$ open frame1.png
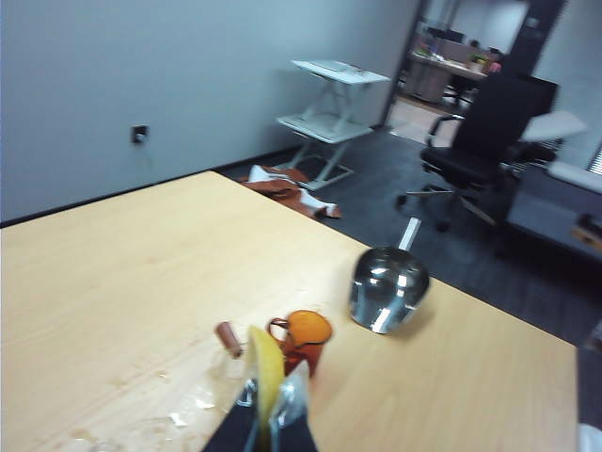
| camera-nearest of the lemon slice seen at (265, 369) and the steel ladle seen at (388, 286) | lemon slice |
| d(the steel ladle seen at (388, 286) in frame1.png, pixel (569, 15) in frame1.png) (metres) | 4.13 |
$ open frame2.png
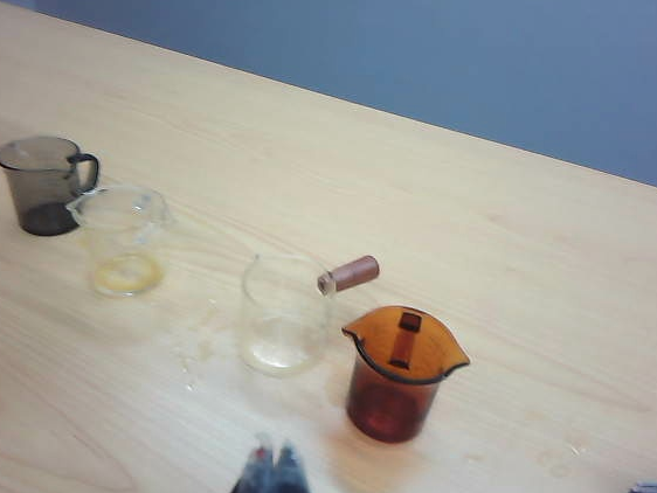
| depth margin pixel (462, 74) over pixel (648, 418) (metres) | 0.82 |
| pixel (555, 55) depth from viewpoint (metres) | 1.05 |
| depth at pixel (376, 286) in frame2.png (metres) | 0.42 |
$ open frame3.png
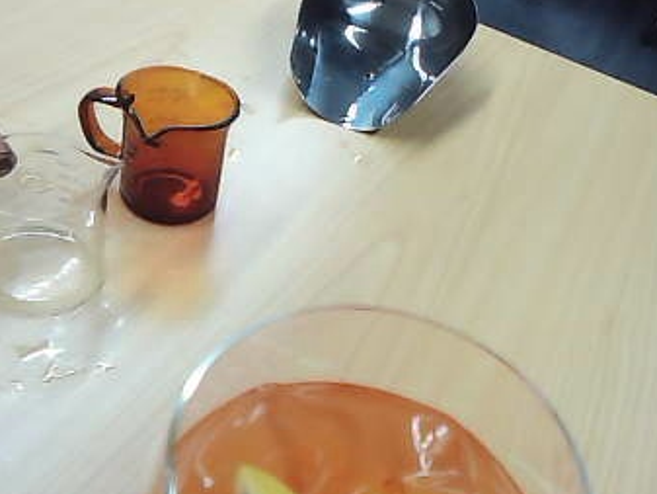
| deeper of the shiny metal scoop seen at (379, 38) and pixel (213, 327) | shiny metal scoop seen at (379, 38) |
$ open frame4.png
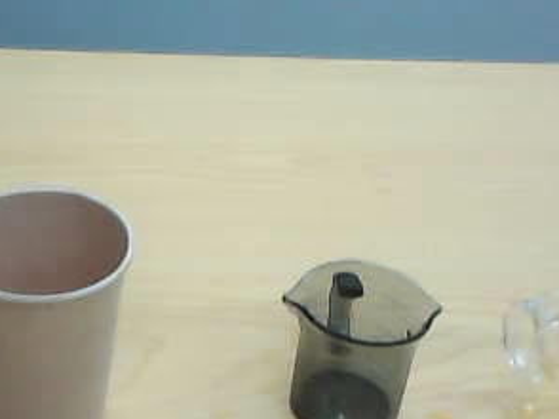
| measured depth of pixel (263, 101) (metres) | 0.68 |
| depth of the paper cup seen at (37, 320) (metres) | 0.30 |
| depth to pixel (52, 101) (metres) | 0.63 |
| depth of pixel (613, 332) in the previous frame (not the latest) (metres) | 0.47 |
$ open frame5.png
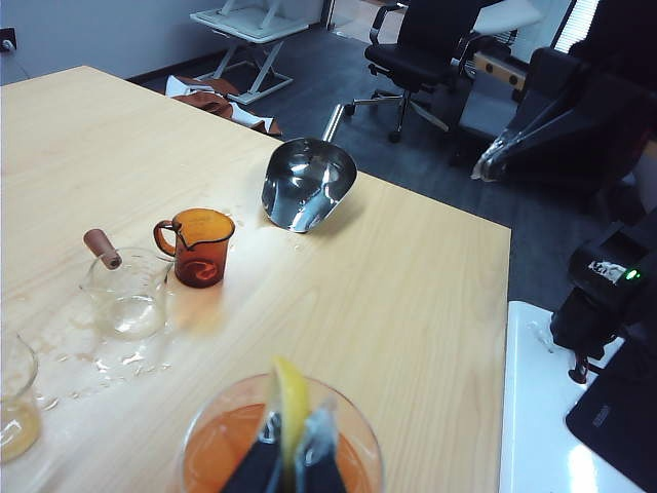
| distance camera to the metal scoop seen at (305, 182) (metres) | 0.66 |
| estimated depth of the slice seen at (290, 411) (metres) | 0.10 |
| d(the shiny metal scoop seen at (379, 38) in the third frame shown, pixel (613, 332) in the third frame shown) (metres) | 0.29 |
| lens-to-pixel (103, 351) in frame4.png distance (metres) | 0.34 |
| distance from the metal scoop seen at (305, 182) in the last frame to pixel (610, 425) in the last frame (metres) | 0.46 |
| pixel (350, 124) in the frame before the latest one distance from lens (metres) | 0.66 |
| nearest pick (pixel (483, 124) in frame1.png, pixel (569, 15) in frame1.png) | pixel (483, 124) in frame1.png |
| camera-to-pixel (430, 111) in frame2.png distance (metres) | 1.26 |
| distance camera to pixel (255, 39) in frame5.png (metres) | 2.56 |
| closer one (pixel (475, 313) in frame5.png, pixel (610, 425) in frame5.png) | pixel (610, 425) in frame5.png |
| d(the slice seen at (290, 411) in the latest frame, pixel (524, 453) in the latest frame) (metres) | 0.38 |
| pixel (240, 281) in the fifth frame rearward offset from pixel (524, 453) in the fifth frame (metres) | 0.09 |
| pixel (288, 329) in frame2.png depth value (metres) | 0.38 |
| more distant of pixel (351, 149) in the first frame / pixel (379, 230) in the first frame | pixel (351, 149) in the first frame |
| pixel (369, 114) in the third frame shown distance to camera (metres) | 0.57 |
